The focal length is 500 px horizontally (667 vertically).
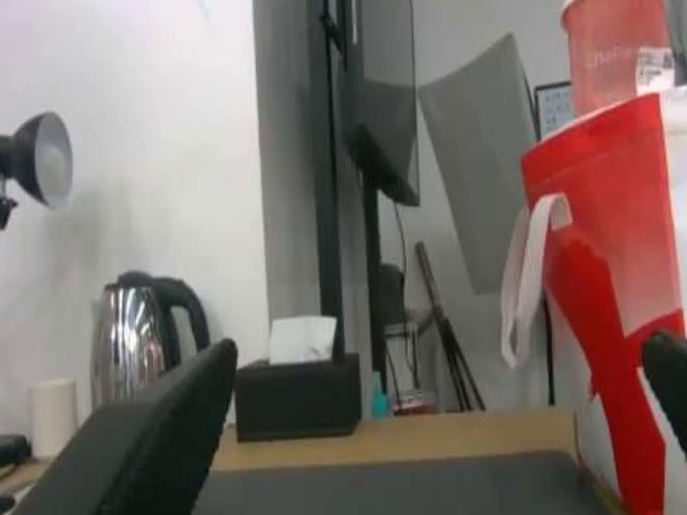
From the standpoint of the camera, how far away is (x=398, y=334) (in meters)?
2.019

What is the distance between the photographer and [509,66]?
159.6cm

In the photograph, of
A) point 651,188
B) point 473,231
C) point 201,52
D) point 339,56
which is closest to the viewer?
point 651,188

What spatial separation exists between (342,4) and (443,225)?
239.8 cm

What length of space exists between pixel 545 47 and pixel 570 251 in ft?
9.093

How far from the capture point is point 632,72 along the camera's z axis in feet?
1.373

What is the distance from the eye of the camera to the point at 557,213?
43.7cm

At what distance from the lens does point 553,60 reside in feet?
9.345

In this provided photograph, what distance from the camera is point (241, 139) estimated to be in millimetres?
1010

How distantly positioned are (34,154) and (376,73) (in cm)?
59.8

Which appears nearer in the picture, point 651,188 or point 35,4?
point 651,188

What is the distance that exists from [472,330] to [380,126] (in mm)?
2369

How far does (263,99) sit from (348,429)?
1.684 feet

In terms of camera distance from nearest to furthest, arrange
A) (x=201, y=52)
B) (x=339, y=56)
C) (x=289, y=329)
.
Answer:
(x=289, y=329)
(x=201, y=52)
(x=339, y=56)

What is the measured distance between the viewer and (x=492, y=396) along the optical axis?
3.179 m

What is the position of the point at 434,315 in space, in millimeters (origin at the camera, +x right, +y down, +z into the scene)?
(537, 260, 2896)

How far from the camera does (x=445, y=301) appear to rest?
3.232 metres

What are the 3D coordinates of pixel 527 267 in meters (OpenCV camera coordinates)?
(0.168, 0.008, 0.444)

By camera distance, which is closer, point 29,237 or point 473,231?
point 29,237

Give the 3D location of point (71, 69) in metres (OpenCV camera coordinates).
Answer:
(-0.545, -0.283, 1.107)

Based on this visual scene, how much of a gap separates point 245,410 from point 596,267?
2.055 ft

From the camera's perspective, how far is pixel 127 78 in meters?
1.074
